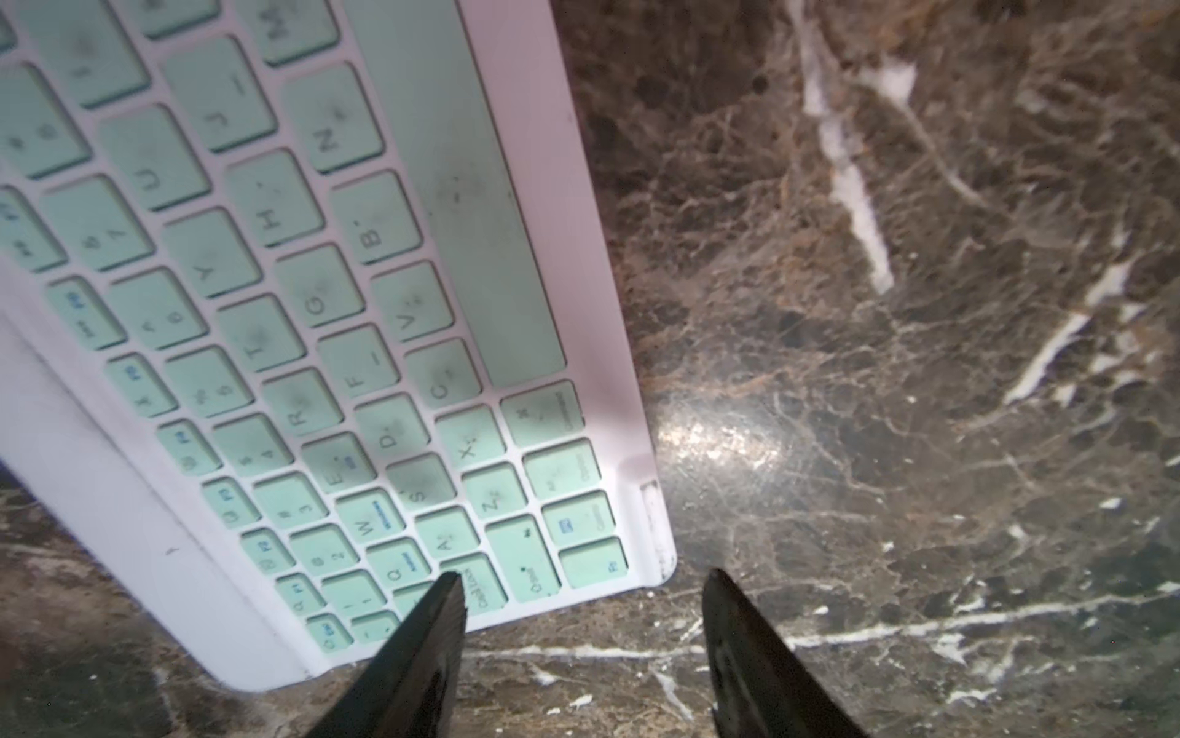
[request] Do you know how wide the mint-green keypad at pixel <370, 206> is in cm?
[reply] Roughly 1.4 cm.
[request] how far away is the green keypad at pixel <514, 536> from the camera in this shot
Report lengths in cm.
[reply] Maybe 12.1 cm.
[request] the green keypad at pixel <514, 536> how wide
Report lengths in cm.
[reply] 1.5 cm wide.
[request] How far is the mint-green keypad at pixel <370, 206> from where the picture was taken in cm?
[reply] Estimated at 8.5 cm.
